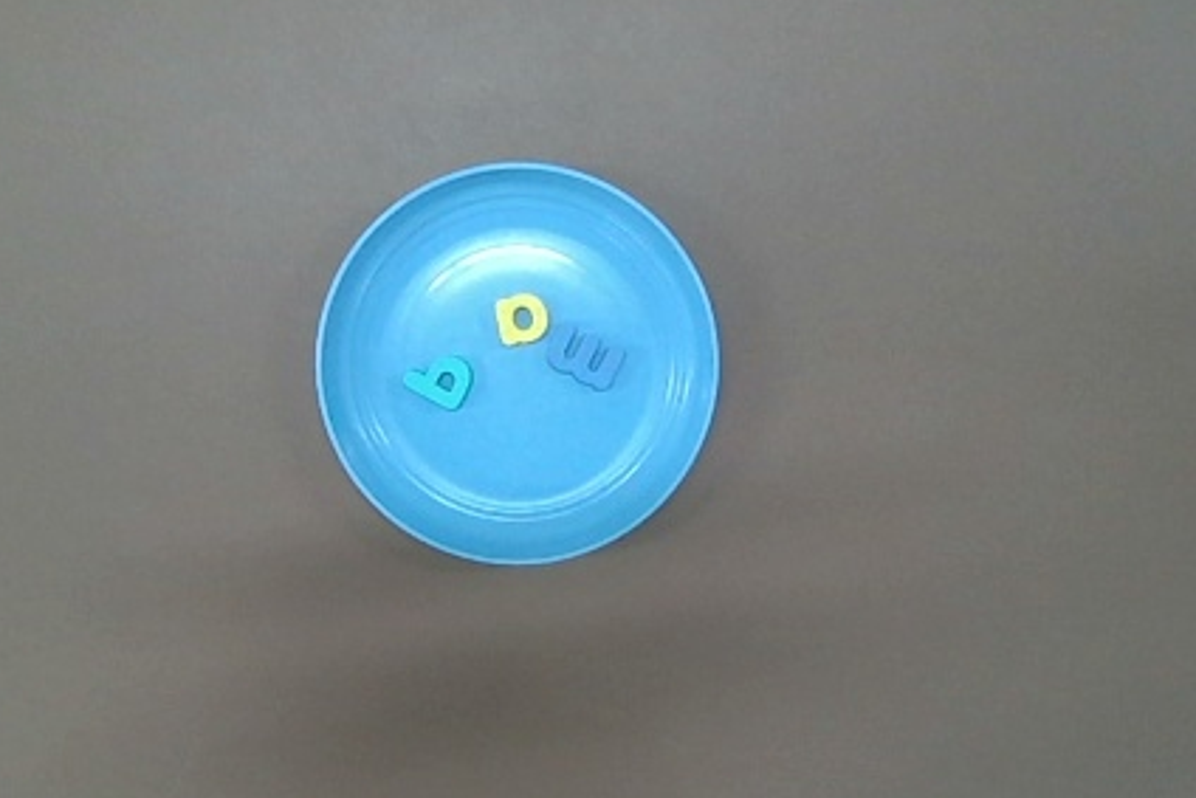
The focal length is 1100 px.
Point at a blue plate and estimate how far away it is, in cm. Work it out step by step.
Location: (416, 494)
Endpoints: (317, 365), (720, 365)
Span in pixels = 720 - 317 = 403 px
True span: about 19.8 cm
Distance from the camera = focal length * true span / span in pixels = 1100 * 19.8 / 403 = 54.0 cm
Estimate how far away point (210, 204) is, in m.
0.546
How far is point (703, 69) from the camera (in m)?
0.536
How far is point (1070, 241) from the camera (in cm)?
55.2
